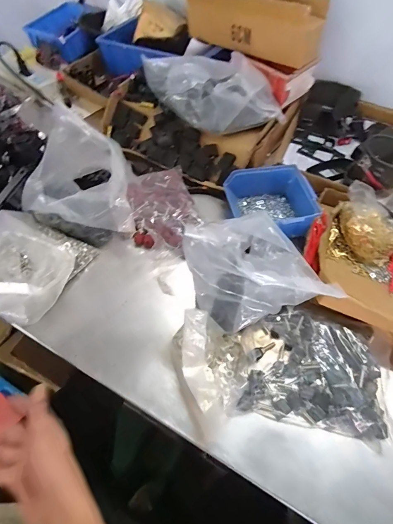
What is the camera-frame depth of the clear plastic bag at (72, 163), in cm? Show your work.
Opposite edges: (70, 110), (70, 234)
Physical size across the line of sight ≈ 19.1 cm
Apparent size = 234 - 110 = 124 px
Focal length ≈ 310 px
Distance from the camera = focal length × physical size / apparent size = 310 × 19.1 / 124 = 47.8 cm
